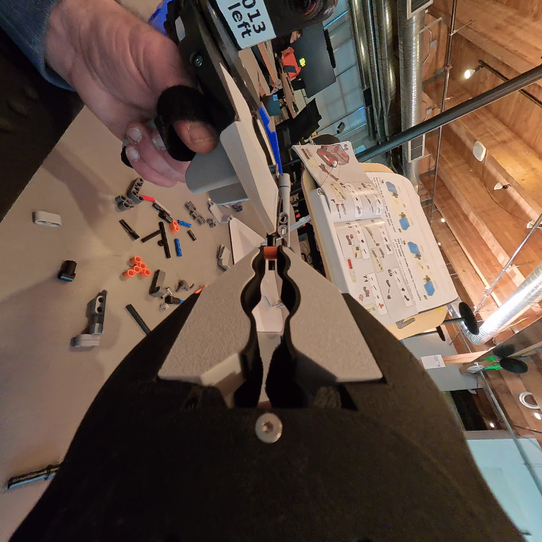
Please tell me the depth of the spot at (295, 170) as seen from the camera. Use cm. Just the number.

293.2

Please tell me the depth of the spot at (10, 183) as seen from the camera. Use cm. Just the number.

15.4

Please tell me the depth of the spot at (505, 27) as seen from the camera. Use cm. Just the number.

270.3

